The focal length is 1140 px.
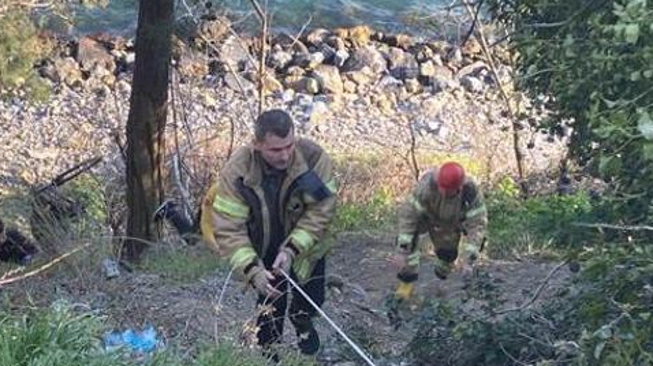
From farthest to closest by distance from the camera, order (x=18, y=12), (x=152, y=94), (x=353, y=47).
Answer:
1. (x=353, y=47)
2. (x=18, y=12)
3. (x=152, y=94)

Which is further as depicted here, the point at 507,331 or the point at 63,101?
the point at 63,101

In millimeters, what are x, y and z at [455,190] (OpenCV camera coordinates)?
(848, 49, 7571)

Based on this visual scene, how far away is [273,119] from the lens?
579 centimetres

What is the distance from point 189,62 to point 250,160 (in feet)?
46.7

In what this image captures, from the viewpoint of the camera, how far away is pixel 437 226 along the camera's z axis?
26.3 ft

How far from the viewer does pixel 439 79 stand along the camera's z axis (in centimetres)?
2104

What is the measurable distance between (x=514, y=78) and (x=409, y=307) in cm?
193

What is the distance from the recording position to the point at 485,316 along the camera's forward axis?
262 inches

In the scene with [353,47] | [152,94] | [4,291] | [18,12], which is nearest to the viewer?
[4,291]

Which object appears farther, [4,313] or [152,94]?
[152,94]

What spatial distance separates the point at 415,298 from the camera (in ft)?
25.8

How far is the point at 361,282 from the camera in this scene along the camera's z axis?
966 cm

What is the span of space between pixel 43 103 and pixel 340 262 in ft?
35.1

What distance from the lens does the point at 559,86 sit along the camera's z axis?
19.1 feet

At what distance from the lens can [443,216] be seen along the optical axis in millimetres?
7913

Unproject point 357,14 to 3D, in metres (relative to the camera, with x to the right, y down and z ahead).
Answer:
(0.63, -3.48, 23.57)

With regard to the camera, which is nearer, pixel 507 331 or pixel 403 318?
pixel 507 331

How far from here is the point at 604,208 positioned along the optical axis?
601 centimetres

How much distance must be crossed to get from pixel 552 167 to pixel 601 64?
8990 millimetres

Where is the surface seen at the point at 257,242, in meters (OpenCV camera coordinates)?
(-0.38, 0.33, 6.24)

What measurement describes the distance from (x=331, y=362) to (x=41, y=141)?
475 inches

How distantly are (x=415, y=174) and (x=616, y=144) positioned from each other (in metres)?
8.70
